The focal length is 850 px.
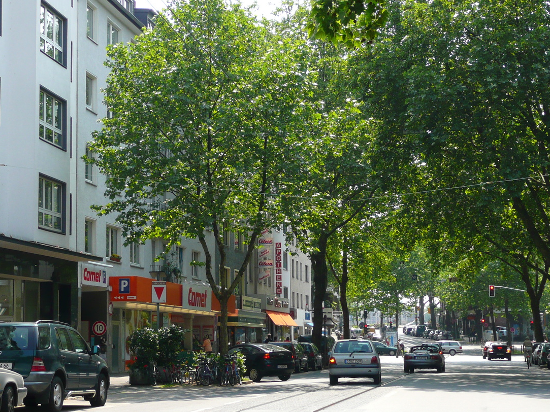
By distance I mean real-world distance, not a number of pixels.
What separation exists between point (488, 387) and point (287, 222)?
28.8 feet

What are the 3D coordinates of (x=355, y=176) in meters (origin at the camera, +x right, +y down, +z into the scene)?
(3.78, -1.37, 40.16)

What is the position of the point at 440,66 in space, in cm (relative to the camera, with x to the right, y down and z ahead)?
(613, -518, 3198)

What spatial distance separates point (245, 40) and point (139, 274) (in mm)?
12134

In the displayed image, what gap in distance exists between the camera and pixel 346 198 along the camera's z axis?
4244cm

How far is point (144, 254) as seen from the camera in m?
37.5

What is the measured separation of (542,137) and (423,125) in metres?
4.26

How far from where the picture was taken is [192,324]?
45414mm

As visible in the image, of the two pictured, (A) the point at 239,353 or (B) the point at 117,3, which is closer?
(A) the point at 239,353

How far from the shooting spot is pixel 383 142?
34.5 metres

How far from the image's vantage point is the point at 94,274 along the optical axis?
101 ft

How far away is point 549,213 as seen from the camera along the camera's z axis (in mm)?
40885

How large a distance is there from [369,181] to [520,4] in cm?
1112

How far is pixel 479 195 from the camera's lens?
1276 inches

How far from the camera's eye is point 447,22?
31.6m

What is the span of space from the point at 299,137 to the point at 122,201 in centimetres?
672

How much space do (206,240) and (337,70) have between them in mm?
15413

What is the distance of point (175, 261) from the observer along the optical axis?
134ft

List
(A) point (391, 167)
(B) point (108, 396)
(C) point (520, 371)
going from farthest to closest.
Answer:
(C) point (520, 371)
(A) point (391, 167)
(B) point (108, 396)

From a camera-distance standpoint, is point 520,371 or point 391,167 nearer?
point 391,167

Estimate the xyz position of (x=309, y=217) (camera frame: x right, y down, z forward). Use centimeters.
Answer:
(121, 42, 2997)

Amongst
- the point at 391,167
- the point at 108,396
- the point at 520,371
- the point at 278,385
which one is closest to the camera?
the point at 108,396
